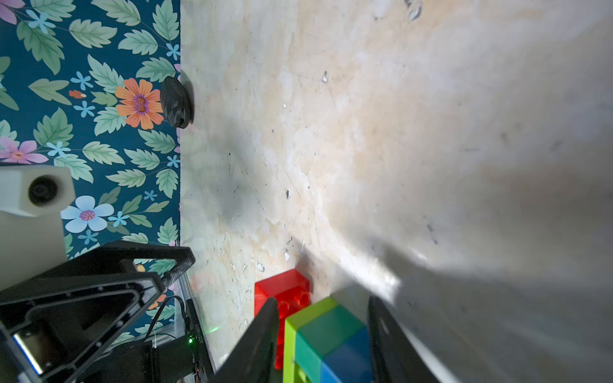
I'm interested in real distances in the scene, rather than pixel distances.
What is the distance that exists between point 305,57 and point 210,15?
256 mm

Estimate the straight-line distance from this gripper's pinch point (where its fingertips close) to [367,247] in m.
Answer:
0.037

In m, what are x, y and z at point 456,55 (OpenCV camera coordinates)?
(0.050, -0.044, 0.077)

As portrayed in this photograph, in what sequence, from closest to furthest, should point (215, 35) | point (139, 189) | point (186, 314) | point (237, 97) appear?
point (237, 97) < point (215, 35) < point (186, 314) < point (139, 189)

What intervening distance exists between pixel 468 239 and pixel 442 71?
58 millimetres

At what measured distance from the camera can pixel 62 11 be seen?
411 mm

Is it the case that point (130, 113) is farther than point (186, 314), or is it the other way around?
point (130, 113)

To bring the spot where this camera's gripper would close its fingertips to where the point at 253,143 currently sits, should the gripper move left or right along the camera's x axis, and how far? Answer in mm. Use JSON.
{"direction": "left", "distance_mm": 60}

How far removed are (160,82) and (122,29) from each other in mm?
107

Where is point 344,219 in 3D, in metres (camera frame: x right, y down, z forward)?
(0.016, 0.017, 0.121)

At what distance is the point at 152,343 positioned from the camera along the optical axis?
382 millimetres

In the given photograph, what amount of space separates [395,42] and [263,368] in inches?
5.16

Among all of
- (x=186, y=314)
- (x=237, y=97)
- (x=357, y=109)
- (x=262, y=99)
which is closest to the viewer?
(x=357, y=109)

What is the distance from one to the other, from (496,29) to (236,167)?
22.7 centimetres

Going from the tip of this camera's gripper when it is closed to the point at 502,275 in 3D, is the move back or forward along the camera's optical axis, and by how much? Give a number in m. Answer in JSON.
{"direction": "back", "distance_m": 0.025}

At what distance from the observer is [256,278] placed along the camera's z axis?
212 mm

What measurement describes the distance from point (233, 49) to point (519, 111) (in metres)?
0.259

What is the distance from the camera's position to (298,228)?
15.5cm

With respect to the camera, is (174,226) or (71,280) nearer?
(71,280)

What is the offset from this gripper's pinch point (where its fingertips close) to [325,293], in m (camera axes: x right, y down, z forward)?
(0.005, 0.012, 0.040)

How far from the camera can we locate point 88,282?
0.406 feet

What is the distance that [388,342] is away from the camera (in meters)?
0.069

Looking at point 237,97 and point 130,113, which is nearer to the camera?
point 237,97

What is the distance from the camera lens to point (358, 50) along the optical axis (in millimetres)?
108

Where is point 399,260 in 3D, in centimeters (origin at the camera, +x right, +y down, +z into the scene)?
(3.8, 3.1, 9.7)

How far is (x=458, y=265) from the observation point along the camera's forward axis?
0.261ft

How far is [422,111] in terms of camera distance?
0.283ft
